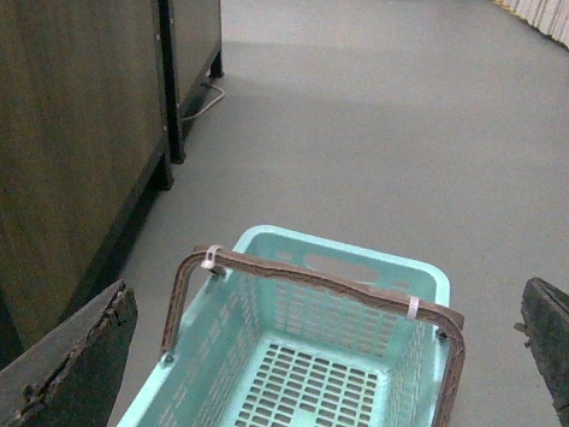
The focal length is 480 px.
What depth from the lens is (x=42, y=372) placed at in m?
0.071

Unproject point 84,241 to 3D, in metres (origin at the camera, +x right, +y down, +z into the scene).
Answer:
(-0.291, 0.040, 0.694)

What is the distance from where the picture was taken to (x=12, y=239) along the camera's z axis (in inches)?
19.91

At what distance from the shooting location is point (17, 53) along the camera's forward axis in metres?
0.494

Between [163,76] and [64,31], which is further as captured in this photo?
[163,76]

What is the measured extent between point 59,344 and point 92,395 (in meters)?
0.012

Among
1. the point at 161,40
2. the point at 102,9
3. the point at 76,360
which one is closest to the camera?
the point at 76,360

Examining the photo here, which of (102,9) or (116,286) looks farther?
(102,9)

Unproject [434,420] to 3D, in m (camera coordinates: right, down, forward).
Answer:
(0.135, 0.185, 0.435)

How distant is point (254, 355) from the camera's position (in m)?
0.735

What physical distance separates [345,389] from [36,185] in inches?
19.60

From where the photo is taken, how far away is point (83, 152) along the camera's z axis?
67.2 centimetres

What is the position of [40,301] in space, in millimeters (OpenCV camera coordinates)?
(-293, 105, 569)

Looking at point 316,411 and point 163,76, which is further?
point 163,76

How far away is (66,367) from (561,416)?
8.6cm

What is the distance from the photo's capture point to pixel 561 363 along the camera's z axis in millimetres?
89

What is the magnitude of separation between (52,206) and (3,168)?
4.46 inches

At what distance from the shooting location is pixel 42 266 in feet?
1.871

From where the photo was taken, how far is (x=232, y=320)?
0.633m

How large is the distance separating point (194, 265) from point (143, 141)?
56.2 cm

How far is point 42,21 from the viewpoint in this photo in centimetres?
54.2

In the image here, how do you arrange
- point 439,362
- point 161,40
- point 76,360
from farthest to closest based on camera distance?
point 161,40, point 439,362, point 76,360

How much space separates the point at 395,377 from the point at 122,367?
65.5 cm
